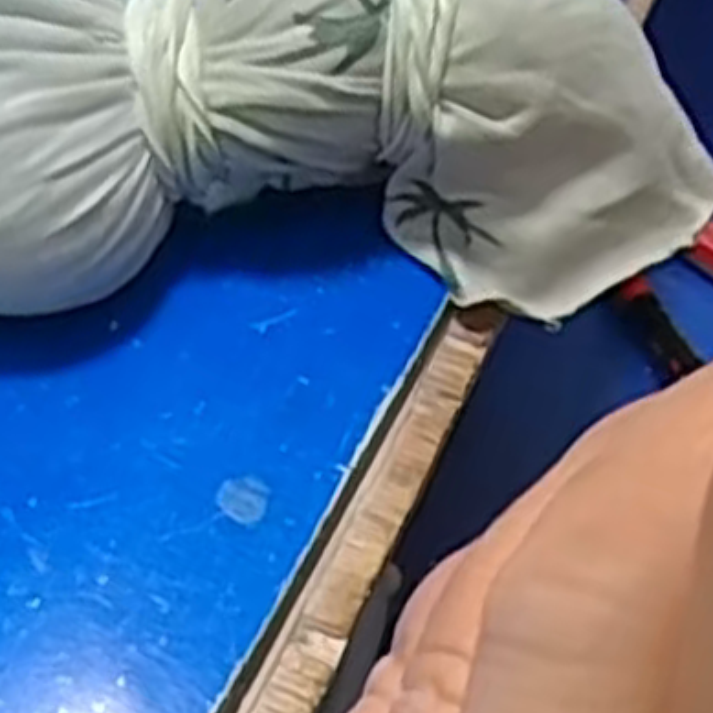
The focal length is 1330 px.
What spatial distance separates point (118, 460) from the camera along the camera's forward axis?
0.659ft

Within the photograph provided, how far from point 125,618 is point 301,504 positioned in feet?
0.105

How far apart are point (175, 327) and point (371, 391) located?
3.4cm

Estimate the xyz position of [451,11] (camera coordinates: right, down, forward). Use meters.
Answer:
(0.014, -0.051, 0.204)

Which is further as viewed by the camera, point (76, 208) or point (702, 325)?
point (702, 325)

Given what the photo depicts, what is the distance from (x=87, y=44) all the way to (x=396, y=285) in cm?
6.5

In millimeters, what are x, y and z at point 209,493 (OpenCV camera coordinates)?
(-22, 21, 199)

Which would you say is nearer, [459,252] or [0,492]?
[0,492]

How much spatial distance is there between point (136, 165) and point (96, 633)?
0.228 ft

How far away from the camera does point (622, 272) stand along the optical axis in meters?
0.235

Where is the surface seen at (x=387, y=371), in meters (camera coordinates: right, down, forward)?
(0.005, 0.003, 0.217)

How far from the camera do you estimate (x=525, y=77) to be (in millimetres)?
209

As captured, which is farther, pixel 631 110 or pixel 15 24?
pixel 631 110

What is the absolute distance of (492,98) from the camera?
0.208m

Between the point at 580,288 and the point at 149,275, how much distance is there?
73mm

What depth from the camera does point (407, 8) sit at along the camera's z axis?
202 millimetres

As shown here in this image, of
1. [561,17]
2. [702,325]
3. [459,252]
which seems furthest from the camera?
[702,325]

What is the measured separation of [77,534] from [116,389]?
27 mm

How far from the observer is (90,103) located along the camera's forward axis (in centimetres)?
19.4

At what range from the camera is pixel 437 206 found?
0.228 metres

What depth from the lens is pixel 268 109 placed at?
0.202 meters

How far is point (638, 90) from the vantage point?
22.4 centimetres

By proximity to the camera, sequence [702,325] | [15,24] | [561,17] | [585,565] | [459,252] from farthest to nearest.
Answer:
[702,325], [459,252], [561,17], [15,24], [585,565]
